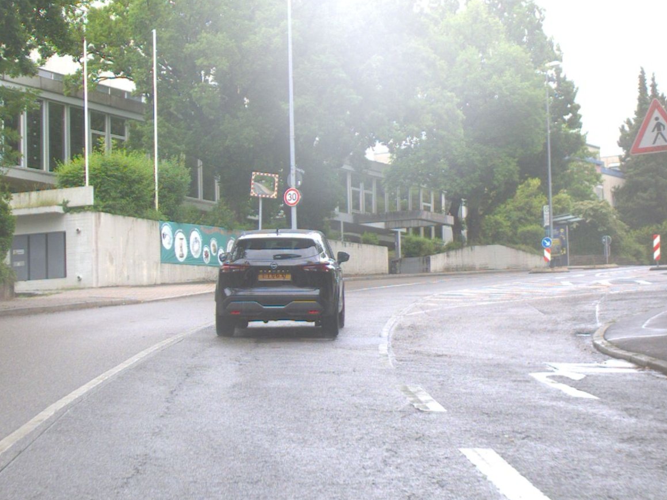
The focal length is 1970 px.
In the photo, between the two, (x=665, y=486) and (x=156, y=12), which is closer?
(x=665, y=486)

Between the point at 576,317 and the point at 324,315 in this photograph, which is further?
the point at 576,317

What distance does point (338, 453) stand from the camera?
1352cm

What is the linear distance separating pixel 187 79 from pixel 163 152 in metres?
6.23

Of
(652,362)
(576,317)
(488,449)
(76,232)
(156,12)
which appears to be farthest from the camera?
(156,12)

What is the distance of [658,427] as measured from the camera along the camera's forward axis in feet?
52.8

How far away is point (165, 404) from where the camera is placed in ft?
57.8

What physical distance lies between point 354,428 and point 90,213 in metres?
49.0

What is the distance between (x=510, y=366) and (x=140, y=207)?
42723 mm

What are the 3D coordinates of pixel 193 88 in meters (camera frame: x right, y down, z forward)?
(-5.46, -6.27, 76.99)

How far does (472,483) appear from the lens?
12201mm

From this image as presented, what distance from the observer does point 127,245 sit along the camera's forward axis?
64.2 meters

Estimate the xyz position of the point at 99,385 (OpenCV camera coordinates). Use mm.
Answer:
(-2343, 1344, 19655)

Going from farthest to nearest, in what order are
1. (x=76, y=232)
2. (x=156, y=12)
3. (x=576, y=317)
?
(x=156, y=12), (x=76, y=232), (x=576, y=317)

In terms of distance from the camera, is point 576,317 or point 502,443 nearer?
point 502,443

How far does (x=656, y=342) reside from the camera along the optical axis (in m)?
27.0

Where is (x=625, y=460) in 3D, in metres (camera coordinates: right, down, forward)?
(1.99, 1.42, 13.52)

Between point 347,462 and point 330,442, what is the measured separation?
1.27m

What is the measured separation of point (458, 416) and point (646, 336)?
11977 mm

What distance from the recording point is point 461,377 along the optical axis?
21118 millimetres

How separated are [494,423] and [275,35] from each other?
2205 inches

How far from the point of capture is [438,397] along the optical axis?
1850cm

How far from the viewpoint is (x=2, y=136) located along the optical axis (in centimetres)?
4881
